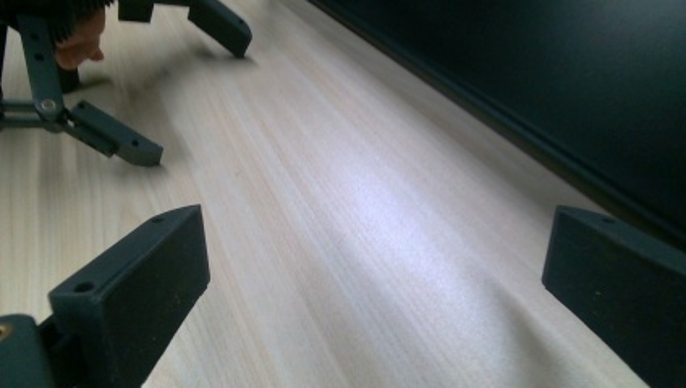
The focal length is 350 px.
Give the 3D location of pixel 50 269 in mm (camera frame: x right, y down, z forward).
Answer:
(-155, 40, 186)

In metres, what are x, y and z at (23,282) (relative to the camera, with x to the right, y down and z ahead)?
(-0.167, 0.046, 0.183)

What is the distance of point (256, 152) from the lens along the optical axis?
228mm

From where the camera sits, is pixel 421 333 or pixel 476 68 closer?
pixel 421 333

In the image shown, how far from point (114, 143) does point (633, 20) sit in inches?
11.79

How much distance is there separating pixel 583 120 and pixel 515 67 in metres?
0.057

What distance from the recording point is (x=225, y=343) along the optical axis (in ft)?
0.490

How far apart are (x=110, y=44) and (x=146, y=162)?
0.221m

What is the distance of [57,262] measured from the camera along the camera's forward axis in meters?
0.188

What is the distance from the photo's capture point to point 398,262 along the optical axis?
16.8 centimetres

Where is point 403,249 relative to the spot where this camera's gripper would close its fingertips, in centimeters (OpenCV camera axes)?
(2.1, 2.1, 6.0)

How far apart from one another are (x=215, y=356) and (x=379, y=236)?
3.58 inches

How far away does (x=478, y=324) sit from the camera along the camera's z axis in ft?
0.480

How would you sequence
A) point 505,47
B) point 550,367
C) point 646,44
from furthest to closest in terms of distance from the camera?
point 505,47
point 646,44
point 550,367

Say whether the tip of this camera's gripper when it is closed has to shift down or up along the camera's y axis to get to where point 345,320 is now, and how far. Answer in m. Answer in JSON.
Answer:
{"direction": "down", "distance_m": 0.048}

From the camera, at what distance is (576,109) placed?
20.8 centimetres

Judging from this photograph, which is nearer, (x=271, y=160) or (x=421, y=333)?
(x=421, y=333)

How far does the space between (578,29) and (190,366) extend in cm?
26.3

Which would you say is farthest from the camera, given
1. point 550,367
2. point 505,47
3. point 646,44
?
point 505,47

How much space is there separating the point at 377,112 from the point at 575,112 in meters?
0.121

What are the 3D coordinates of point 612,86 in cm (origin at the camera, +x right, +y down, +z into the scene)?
(14.9, -5.9, 19.2)

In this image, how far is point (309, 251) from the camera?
17.6cm

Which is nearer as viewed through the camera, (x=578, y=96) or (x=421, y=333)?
(x=421, y=333)

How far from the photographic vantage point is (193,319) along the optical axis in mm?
158

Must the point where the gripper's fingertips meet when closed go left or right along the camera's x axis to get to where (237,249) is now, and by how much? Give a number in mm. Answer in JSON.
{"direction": "left", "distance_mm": 63}

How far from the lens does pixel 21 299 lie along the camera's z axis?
17.6 centimetres

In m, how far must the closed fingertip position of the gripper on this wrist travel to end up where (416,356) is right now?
0.068
